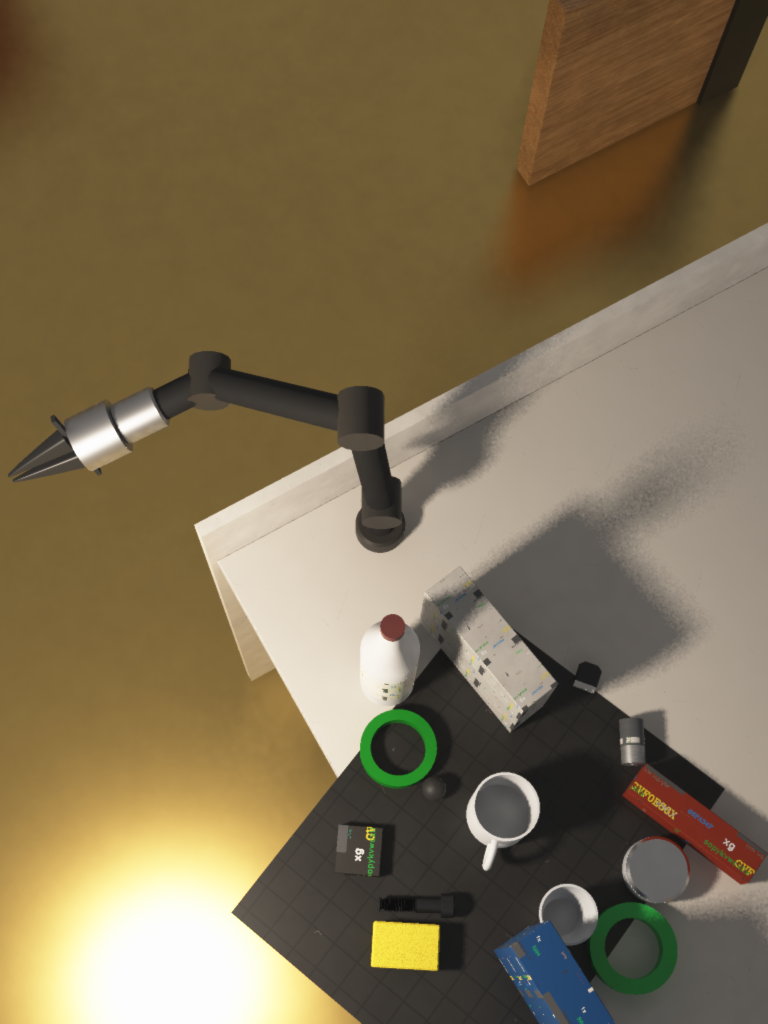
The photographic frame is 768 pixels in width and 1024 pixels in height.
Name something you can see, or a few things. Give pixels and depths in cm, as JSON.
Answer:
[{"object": "bottle", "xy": [389, 661], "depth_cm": 167.3}, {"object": "battery", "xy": [632, 742], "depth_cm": 183.2}]

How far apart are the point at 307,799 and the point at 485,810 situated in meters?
0.864

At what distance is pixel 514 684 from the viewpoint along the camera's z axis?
173.1 centimetres

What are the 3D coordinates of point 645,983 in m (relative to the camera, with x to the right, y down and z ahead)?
(0.338, 0.609, 1.738)

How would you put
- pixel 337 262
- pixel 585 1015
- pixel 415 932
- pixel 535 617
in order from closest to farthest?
pixel 585 1015, pixel 415 932, pixel 535 617, pixel 337 262

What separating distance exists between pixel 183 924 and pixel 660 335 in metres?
1.406

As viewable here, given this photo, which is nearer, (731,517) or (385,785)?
(385,785)

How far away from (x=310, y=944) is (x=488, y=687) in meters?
0.410

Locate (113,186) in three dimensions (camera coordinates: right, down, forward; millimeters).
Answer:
(-617, -742, 3069)

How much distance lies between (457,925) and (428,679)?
1.089 ft

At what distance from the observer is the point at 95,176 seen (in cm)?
307.7

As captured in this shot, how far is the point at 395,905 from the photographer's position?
1.767 m

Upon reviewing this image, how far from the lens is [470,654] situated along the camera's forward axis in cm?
176.9

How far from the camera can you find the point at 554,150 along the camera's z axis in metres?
3.000

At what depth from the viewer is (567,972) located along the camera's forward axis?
1568mm

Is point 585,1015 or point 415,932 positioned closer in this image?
point 585,1015

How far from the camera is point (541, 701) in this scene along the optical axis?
1.788 meters

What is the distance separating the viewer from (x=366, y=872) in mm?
1779
